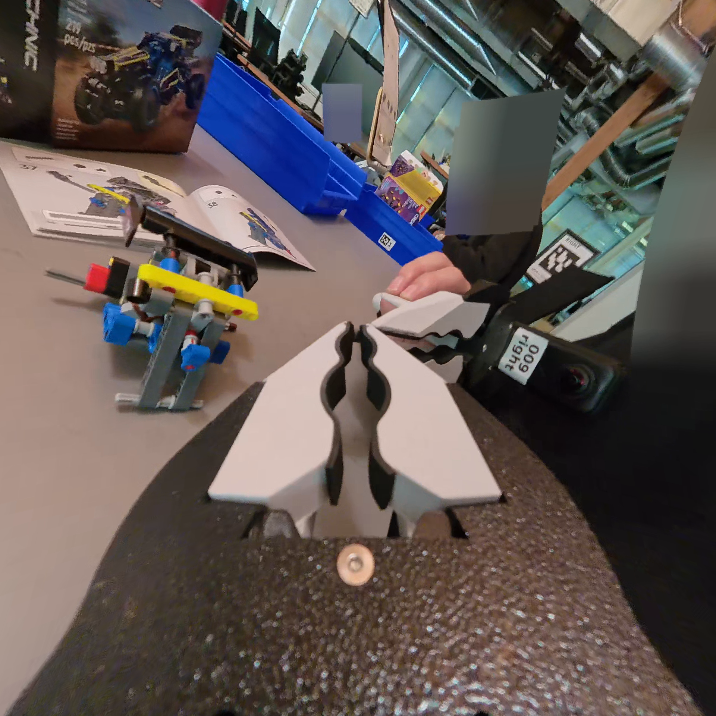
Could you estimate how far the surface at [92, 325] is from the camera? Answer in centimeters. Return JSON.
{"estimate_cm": 17}
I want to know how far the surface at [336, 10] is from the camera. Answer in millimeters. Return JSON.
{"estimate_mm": 4876}
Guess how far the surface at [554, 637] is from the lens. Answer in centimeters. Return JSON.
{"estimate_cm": 4}
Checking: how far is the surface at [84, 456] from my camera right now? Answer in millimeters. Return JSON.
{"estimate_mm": 126}
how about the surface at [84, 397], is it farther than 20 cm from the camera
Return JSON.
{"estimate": false}
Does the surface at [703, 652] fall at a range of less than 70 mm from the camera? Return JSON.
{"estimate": false}
